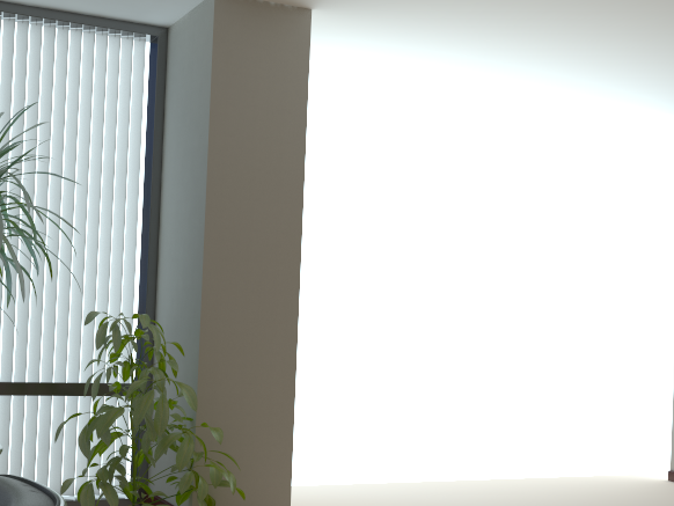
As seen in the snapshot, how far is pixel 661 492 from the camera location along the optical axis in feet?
26.2

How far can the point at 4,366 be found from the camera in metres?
6.06

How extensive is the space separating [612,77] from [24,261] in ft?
14.0

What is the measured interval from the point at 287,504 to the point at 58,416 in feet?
5.07

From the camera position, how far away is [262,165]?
5838 millimetres

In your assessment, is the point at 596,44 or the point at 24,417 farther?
the point at 596,44

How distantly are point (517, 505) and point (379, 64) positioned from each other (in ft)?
10.6

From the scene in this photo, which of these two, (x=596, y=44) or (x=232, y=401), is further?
(x=596, y=44)

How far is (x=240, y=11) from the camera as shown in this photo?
5813mm

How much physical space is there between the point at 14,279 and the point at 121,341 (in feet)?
4.17

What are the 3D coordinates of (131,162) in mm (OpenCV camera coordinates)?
(-1311, -574, 6477)

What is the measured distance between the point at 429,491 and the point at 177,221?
289 centimetres

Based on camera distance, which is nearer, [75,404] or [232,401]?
[232,401]

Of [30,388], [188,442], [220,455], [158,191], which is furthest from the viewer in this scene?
[158,191]

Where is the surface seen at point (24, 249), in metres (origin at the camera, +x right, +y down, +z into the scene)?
(-1.90, -0.02, 6.14)

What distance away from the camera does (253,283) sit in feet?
19.0

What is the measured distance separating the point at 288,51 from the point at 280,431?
7.19 ft

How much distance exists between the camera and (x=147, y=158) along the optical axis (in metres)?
6.52

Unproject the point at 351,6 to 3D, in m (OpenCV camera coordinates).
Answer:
(0.08, -1.41, 5.94)

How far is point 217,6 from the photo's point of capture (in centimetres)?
575

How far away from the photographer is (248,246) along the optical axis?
5783 millimetres

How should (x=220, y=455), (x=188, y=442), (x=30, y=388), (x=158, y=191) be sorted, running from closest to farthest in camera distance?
(x=188, y=442) < (x=220, y=455) < (x=30, y=388) < (x=158, y=191)

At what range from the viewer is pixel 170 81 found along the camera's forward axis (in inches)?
251
